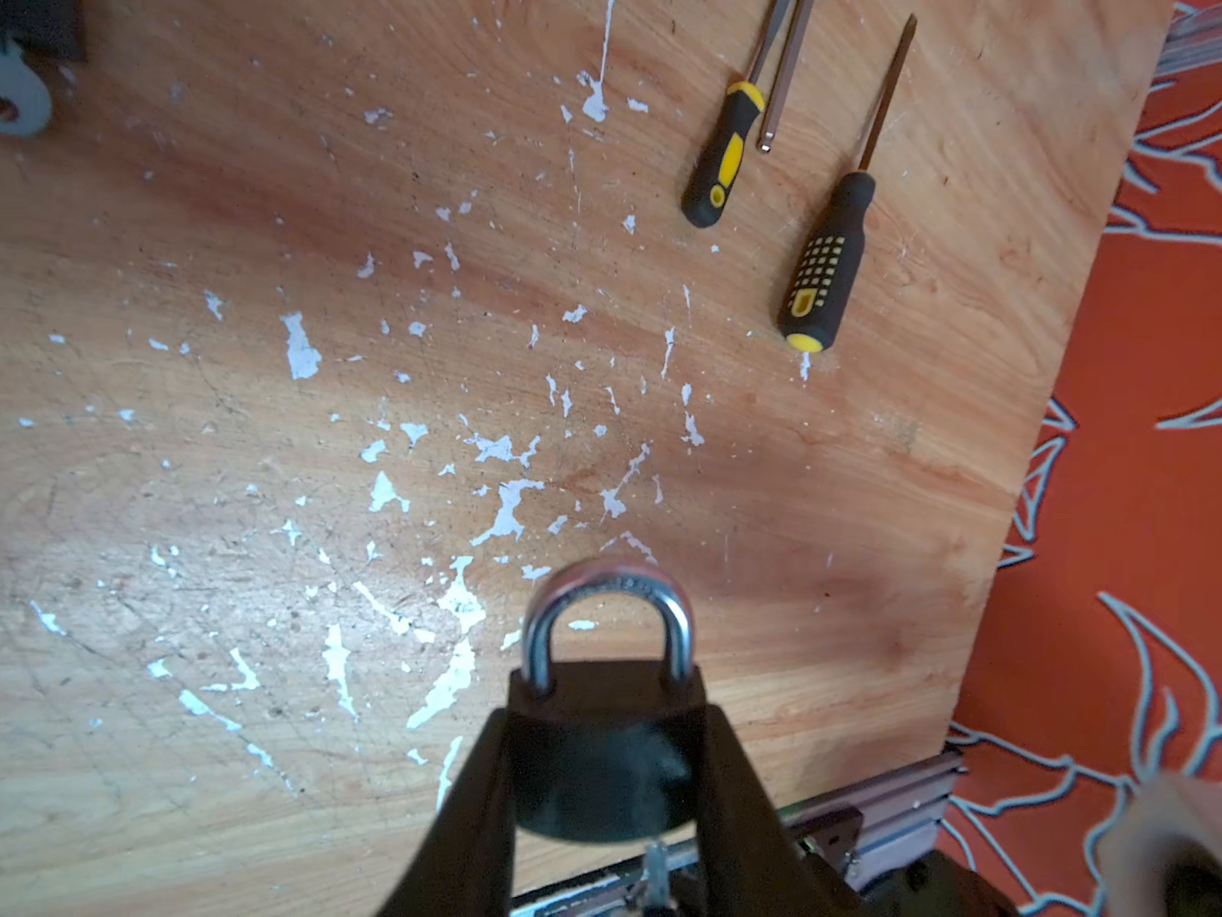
Operator: Estimate the width of the padlock at 601,720: is it below 10 mm? (Y/N)
Robot: N
Operator: If someone slid the silver shackle at 601,576 over to the padlock at 601,720, would it travel up or down in the frame?
Robot: down
